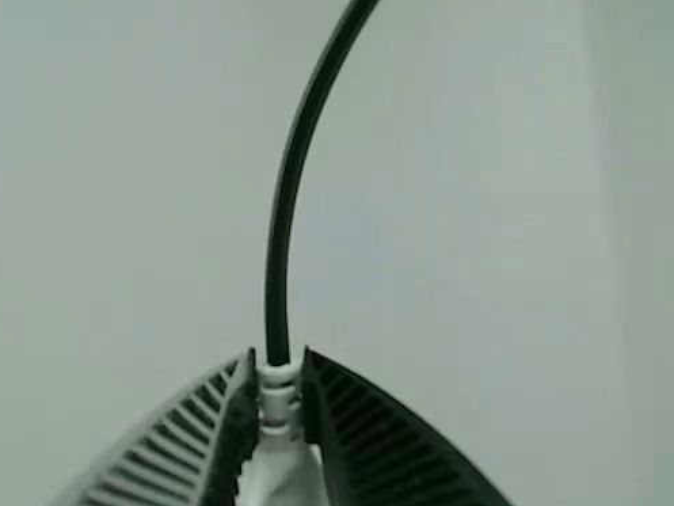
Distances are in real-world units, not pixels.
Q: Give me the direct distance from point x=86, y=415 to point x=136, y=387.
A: The distance is about 4.7 cm.
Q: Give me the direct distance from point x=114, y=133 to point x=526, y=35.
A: The distance is about 42.0 cm.
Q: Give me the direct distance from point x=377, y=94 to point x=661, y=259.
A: The distance is about 35.0 cm.
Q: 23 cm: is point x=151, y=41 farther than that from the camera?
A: yes
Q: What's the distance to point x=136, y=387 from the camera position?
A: About 54.2 cm.
